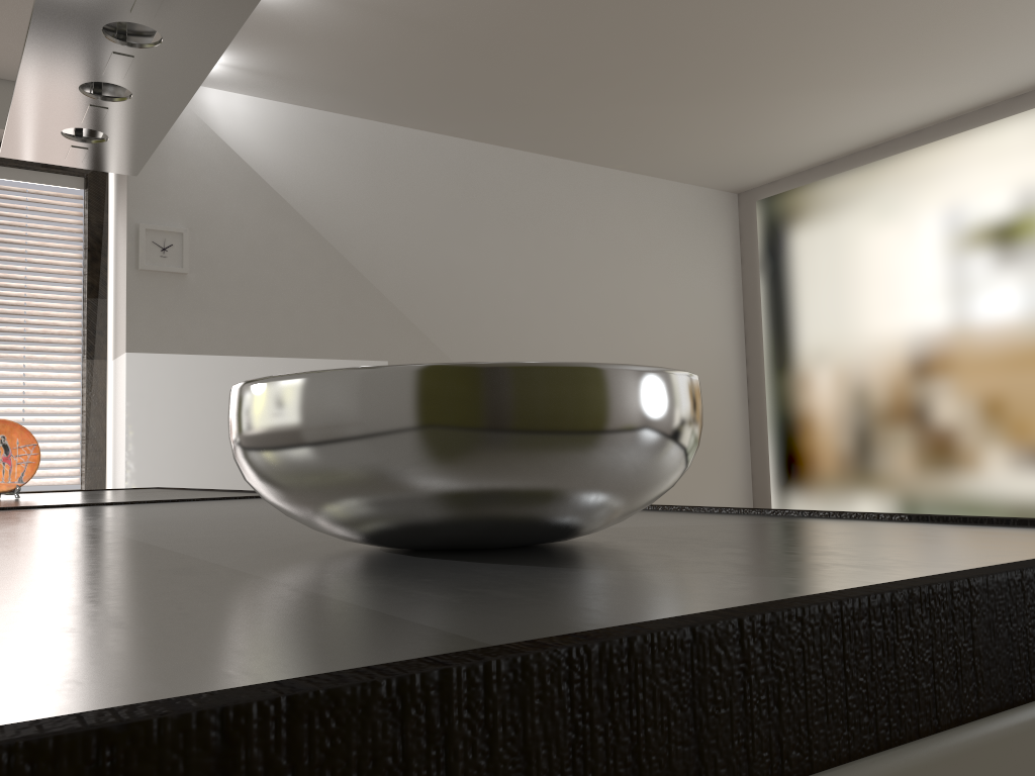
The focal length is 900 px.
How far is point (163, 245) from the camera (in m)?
3.507
